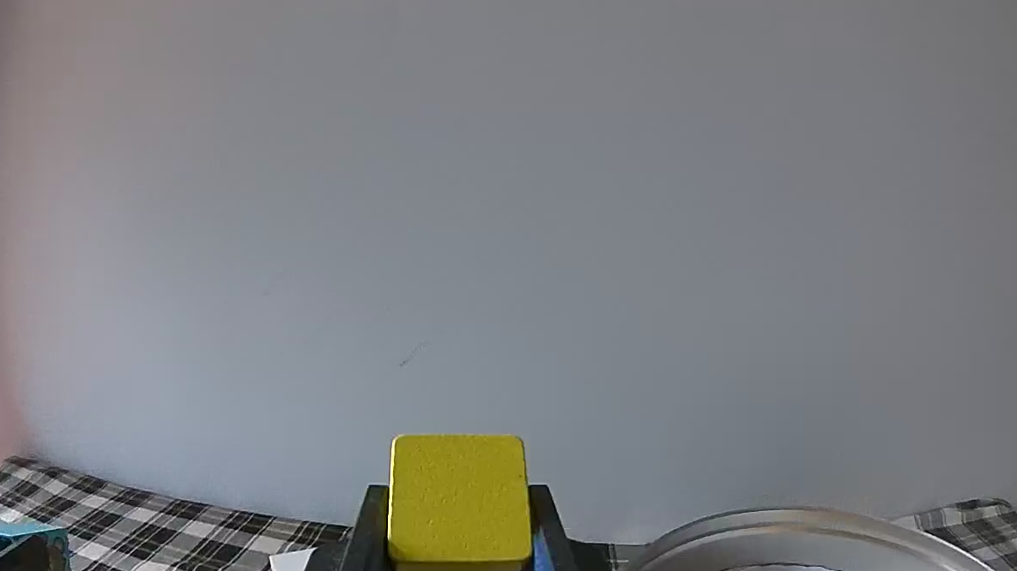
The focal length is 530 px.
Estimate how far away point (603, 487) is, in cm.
37.4
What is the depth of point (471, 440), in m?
0.112
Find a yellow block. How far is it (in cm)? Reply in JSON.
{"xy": [458, 492], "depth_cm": 10.4}
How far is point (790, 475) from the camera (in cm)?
34.7
